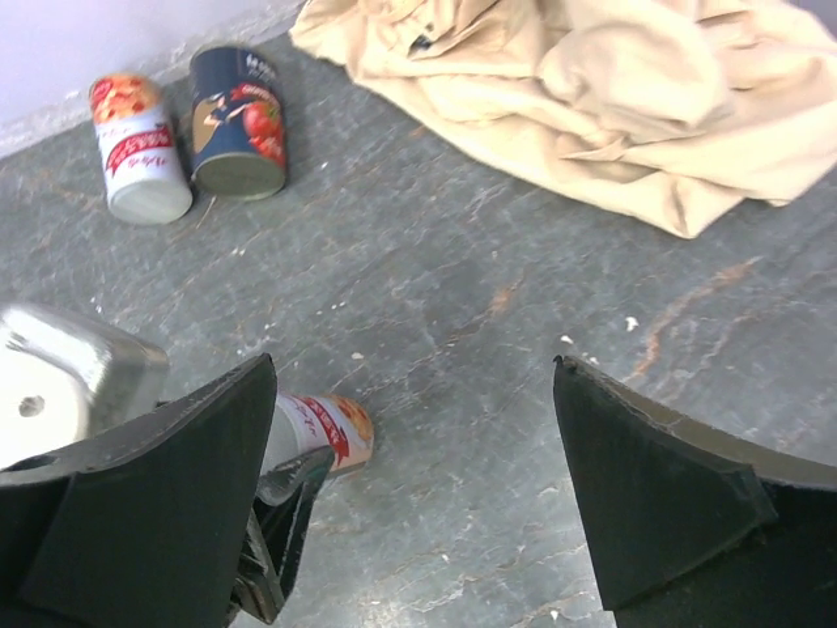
the dark can at <237, 107> real-world length (inches): 4.9
estimated width of the dark can at <237, 107> (inches): 2.8
nearest to cam (the cloth at <661, 111>|the tall can at <149, 192>): cloth
real distance the dark can at <237, 107> to the tall can at <149, 192> (inches): 4.2
the dark can at <237, 107> camera range (inches): 15.9
